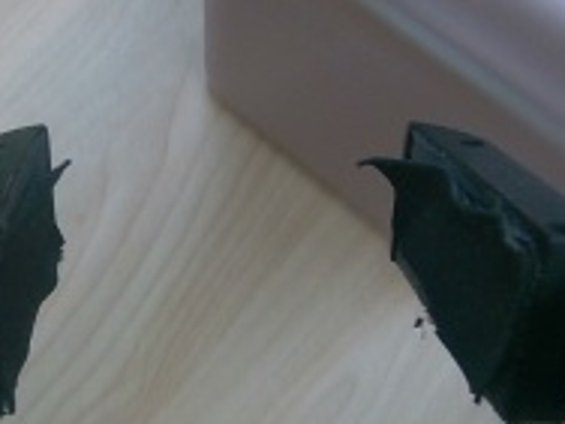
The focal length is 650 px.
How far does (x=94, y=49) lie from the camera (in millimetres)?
274

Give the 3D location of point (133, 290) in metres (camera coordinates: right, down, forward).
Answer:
(-0.059, 0.031, 0.251)

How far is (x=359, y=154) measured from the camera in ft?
0.74

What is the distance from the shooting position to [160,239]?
0.26 meters

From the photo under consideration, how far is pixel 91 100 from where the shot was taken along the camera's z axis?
0.27 m

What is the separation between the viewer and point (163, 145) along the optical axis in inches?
10.54

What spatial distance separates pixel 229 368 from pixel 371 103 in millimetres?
116

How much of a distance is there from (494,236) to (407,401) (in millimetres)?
182

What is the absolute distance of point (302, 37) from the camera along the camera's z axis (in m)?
0.19

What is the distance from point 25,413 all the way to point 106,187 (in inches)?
3.63

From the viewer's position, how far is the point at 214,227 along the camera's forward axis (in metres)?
0.26

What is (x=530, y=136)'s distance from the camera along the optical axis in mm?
160

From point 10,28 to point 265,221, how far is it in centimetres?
14.1

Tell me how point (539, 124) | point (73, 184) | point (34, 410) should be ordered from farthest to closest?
point (73, 184)
point (34, 410)
point (539, 124)

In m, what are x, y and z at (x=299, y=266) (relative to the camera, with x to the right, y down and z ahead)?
(0.005, 0.021, 0.263)

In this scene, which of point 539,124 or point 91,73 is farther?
point 91,73

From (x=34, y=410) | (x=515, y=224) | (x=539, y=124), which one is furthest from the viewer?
(x=34, y=410)

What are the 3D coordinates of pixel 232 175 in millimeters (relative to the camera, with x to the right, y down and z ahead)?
(-21, -15, 269)

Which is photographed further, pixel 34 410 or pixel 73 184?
pixel 73 184

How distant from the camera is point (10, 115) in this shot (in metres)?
0.26

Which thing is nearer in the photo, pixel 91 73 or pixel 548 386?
pixel 548 386

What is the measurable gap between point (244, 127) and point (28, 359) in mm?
127
